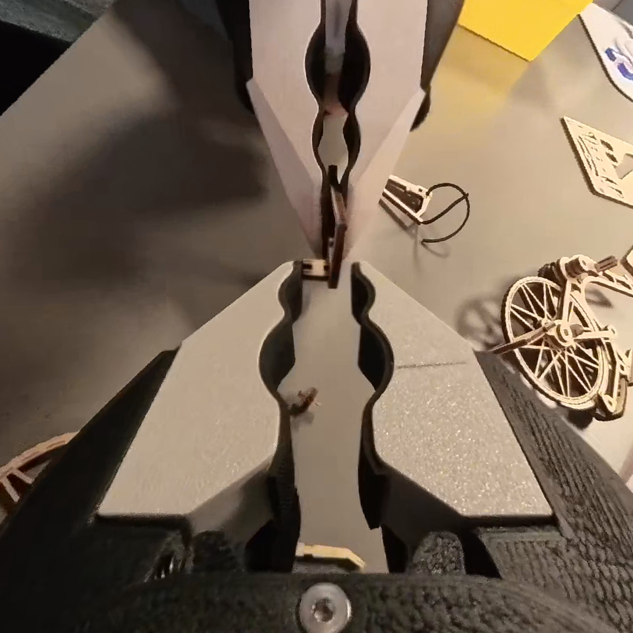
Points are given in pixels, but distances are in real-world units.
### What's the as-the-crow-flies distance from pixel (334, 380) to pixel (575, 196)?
26.0 cm

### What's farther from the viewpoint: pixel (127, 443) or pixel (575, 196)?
Pixel (575, 196)

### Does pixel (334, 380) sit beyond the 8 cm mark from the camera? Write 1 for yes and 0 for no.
1

